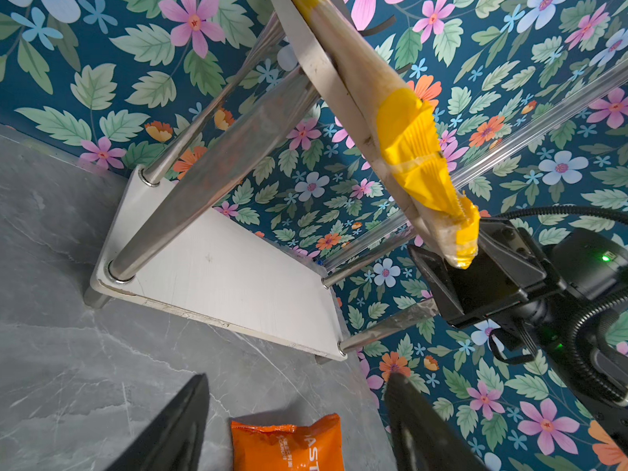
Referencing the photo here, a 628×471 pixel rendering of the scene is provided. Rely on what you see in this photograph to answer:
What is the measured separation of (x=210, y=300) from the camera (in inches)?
14.26

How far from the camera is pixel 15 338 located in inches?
9.30

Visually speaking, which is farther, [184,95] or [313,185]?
[313,185]

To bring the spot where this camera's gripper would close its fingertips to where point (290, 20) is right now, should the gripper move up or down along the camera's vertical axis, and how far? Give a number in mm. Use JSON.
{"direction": "up", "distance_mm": 189}

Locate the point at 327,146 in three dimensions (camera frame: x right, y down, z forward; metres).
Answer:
(0.026, -0.177, 0.564)

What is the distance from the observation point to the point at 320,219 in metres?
0.771

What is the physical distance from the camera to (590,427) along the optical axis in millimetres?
572

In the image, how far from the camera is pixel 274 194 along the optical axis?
24.48 inches

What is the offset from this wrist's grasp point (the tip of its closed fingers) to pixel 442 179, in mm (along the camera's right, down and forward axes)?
(74, -80, 51)

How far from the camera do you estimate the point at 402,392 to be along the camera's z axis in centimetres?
8.4

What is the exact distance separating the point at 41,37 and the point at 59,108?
3.22 inches

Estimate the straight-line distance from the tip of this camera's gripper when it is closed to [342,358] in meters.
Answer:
0.542

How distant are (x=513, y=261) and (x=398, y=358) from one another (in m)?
0.690

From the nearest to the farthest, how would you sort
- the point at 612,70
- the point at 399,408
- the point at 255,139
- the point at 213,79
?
the point at 399,408
the point at 255,139
the point at 213,79
the point at 612,70

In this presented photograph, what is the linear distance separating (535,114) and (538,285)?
26.88 inches

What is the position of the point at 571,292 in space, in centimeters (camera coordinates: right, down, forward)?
(24.8, 5.1, 26.3)

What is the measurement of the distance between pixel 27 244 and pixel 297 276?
437mm

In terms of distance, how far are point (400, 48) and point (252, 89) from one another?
0.819 feet

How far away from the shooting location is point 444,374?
741 millimetres

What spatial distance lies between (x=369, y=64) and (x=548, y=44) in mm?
632

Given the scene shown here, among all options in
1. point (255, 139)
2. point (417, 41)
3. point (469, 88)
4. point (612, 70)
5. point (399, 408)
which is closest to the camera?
point (399, 408)

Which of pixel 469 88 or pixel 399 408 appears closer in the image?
pixel 399 408

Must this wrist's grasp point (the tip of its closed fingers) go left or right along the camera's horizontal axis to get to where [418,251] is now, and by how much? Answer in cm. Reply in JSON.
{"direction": "right", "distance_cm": 11.0}

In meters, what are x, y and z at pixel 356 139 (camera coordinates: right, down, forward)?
(0.030, -0.064, 0.189)

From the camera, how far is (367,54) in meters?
0.143

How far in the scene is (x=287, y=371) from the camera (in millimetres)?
520

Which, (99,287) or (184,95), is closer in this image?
(99,287)
